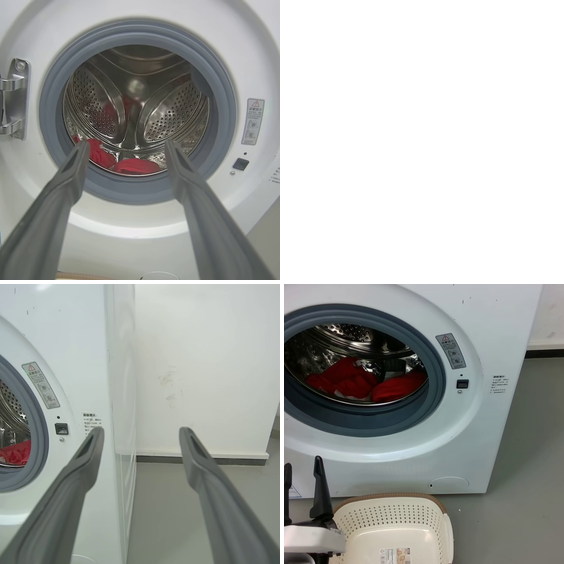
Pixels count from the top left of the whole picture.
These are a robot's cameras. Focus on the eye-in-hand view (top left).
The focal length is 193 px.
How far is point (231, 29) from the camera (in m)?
0.258
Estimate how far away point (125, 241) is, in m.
0.432
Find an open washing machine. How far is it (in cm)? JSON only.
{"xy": [276, 73], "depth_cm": 27.4}
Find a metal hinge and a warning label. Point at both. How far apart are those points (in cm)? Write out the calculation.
Metal hinge: pixel (17, 99), depth ≈ 31.7 cm
Warning label: pixel (252, 121), depth ≈ 31.6 cm
Difference in the image plane ≈ 39.2 cm
Depth difference = 31.7 - 31.6 = 0.1 cm
Straight-line distance = √(difference in the image plane² + depth difference²) = √(39.2² + 0.1²) = 39.2 cm
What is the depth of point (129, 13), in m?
0.260
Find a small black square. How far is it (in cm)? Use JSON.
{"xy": [240, 164], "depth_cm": 35.2}
